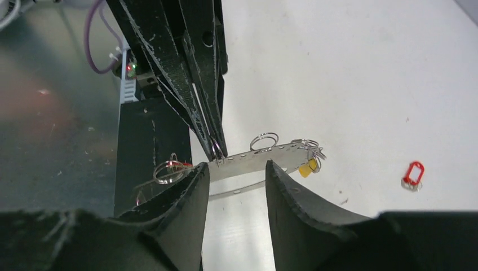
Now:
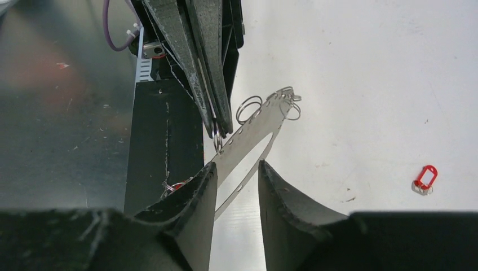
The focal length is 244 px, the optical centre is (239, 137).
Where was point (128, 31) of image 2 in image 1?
[110, 55]
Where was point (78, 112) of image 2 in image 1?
[61, 137]
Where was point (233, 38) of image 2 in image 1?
moved
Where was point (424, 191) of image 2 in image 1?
[414, 187]
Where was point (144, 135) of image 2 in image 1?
[131, 155]
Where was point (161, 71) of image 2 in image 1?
[146, 91]
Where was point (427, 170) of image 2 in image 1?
[414, 166]
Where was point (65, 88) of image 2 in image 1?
[47, 114]
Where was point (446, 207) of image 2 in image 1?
[437, 201]
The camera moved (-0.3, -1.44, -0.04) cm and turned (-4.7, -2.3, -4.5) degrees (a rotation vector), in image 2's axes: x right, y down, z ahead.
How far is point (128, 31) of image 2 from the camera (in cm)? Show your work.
In image 1: (110, 55)
Lens distortion: small
With the camera's turn undone = (110, 55) rotated by (4.7, 2.3, 4.5) degrees = (126, 24)
Parallax in y = 24 - 31 = -7 px, too small to triangulate
Depth ~ 50.7 cm
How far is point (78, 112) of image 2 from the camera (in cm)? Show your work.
In image 1: (61, 137)
Lens distortion: small
With the camera's turn undone = (61, 137) rotated by (4.7, 2.3, 4.5) degrees = (76, 104)
Parallax in y = 104 - 112 = -8 px, too small to triangulate
Depth ~ 44.4 cm
